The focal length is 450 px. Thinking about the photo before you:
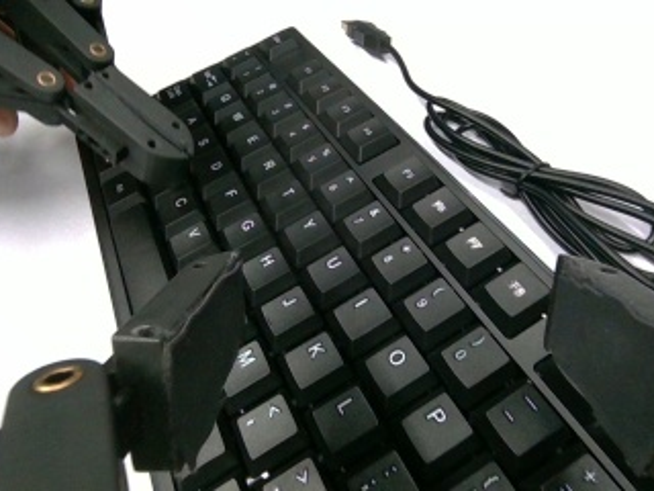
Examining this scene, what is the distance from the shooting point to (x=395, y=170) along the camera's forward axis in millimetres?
162

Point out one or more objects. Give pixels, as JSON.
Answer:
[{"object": "coiled cable", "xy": [571, 205]}]

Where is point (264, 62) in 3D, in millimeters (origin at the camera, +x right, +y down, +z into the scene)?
(-32, -94, 231)

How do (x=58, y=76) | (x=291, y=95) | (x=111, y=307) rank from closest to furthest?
(x=58, y=76)
(x=111, y=307)
(x=291, y=95)

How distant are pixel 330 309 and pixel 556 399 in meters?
0.07

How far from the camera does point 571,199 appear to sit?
0.16 m

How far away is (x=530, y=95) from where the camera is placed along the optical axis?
202mm

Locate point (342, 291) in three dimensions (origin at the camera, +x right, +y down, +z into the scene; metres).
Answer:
(0.005, 0.015, 0.141)

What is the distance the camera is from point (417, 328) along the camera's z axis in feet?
0.42

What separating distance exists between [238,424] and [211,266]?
0.204ft

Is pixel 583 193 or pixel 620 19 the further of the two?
pixel 620 19

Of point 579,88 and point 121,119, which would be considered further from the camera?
point 579,88

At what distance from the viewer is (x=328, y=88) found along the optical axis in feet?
0.66

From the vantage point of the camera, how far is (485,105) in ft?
0.67

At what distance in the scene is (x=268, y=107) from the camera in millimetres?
205

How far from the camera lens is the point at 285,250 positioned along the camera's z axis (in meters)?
0.16

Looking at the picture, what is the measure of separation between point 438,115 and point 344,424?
0.14 metres

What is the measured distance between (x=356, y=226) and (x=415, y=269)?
0.03m
